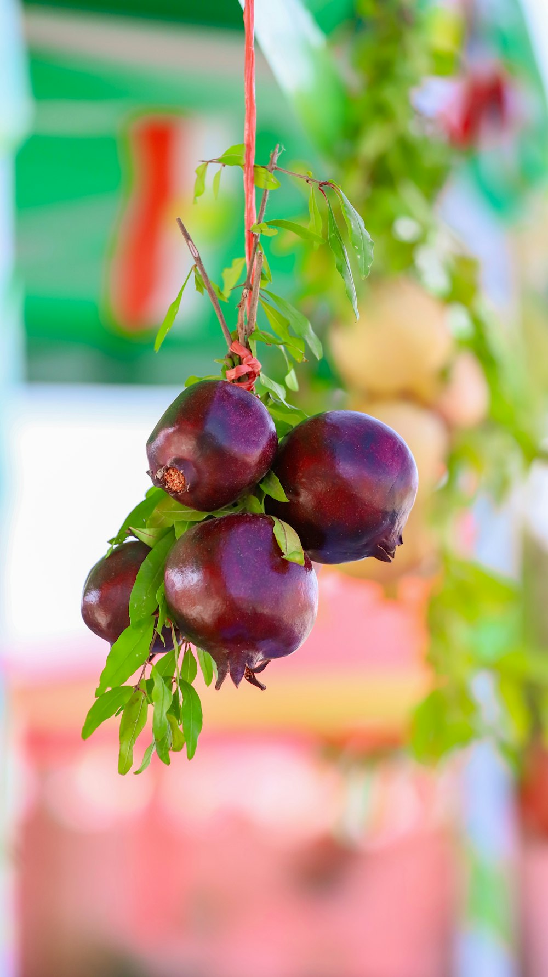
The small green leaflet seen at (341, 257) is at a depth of 0.695 metres.
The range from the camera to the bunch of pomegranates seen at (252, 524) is 0.647 metres.
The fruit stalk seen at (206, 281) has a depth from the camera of 0.673 metres.
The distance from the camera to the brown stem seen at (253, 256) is 0.683 metres.
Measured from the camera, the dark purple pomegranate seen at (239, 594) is 0.631 metres away.
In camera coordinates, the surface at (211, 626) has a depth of 0.635 metres.
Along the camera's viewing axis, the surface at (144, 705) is 0.657 metres out.
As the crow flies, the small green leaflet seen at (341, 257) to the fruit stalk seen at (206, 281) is 0.077 metres.
